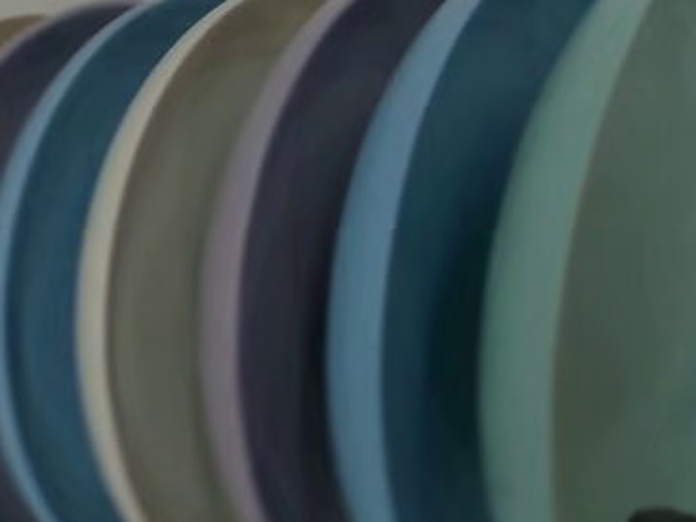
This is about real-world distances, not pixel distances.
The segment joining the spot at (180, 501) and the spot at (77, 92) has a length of 12.3 cm.
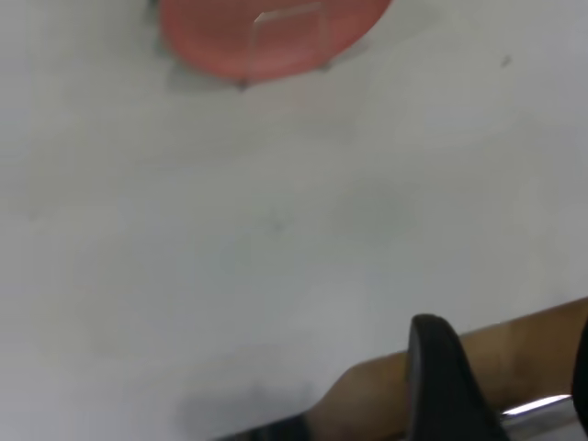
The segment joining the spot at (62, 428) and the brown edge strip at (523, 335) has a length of 38.8 cm.
